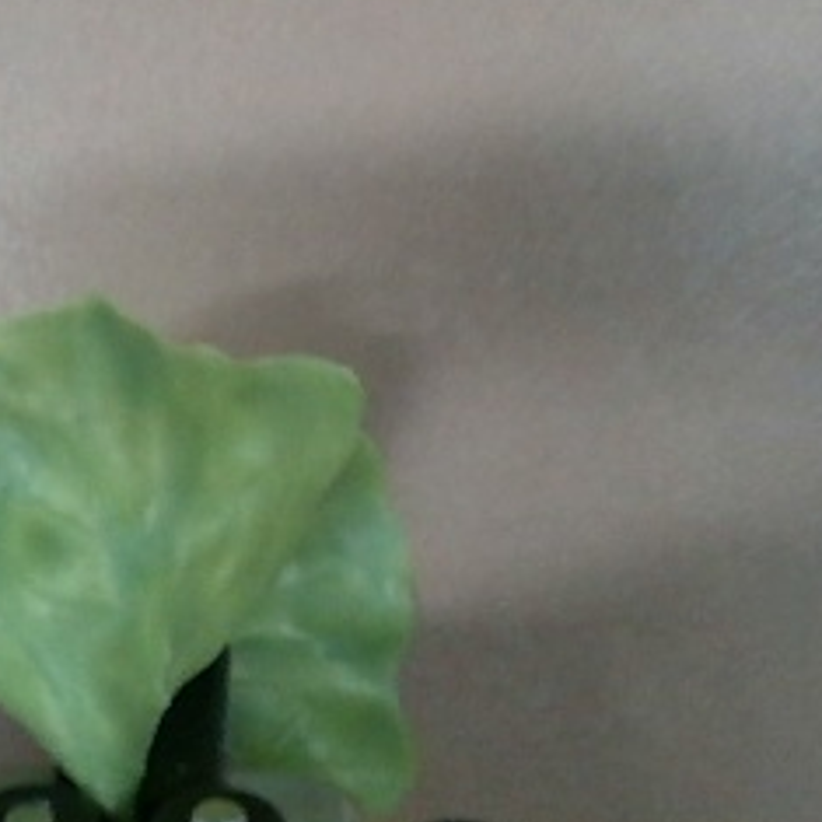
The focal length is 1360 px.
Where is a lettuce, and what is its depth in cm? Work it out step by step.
Location: (103, 501)
Edge pixels: (126, 319), (132, 802)
Apparent size = √((132 − 126)² + (802 − 319)²) = 483 px
Real size ≈ 4.7 cm
Depth = focal length × real size ÷ apparent size = 1360 × 4.7 ÷ 483 = 13.2 cm
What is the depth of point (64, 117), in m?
0.17
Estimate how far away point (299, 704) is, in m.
0.14
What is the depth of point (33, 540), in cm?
13.1
